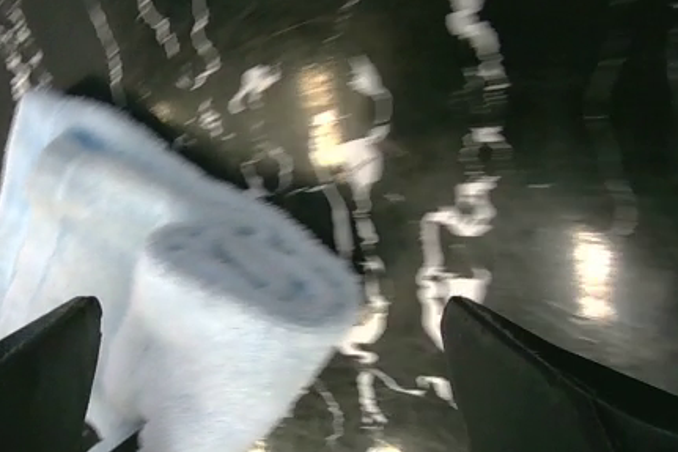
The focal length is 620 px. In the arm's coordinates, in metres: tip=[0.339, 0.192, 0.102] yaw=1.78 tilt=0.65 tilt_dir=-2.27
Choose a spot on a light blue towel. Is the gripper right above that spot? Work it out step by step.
Light blue towel: pixel (227, 304)
Going straight down, the gripper lands at: (380, 200)
Offset right in the picture ≈ -0.040 m
Offset up in the picture ≈ -0.029 m
Picture right, in the arm's axes = (cos(yaw), sin(yaw)) = (cos(1.78), sin(1.78)) = (-0.208, 0.978)
Picture up, in the arm's axes = (-sin(yaw), cos(yaw)) = (-0.978, -0.208)
Move = offset right × picture right + offset up × picture up = -0.040 × (-0.208, 0.978) + (-0.029) × (-0.978, -0.208) = (0.037, -0.033) m
New position = tip + move = (0.339, 0.192) + (0.037, -0.033) = (0.376, 0.159) m
Distance to move = √(0.037² + (-0.033)²) = 0.050 m
Lined up (within 0.02 m)? 0.050 ≥ 0.02, so no
